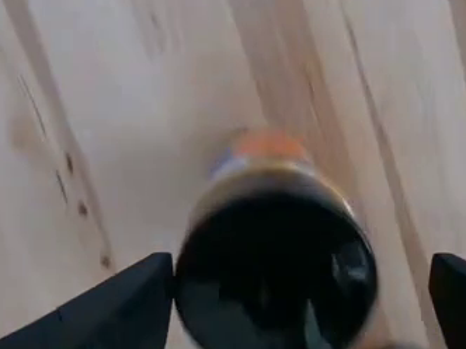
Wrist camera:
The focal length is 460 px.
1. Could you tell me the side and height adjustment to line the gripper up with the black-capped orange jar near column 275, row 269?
left 7 mm, then up 4 mm
